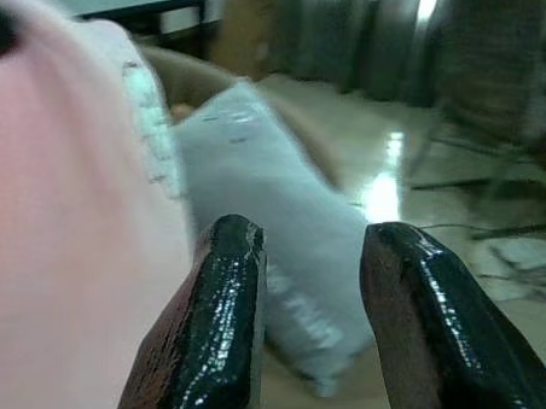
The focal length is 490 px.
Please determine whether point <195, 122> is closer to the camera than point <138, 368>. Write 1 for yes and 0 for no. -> 0
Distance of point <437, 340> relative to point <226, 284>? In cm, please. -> 3.0 cm
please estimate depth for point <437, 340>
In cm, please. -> 6.4 cm
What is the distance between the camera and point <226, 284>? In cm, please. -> 7.1 cm
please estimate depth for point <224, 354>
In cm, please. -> 6.2 cm
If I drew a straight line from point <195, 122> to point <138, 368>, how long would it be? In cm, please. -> 62.2 cm
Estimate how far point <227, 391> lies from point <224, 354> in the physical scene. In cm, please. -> 0.4 cm
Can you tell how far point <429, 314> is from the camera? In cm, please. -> 6.7 cm
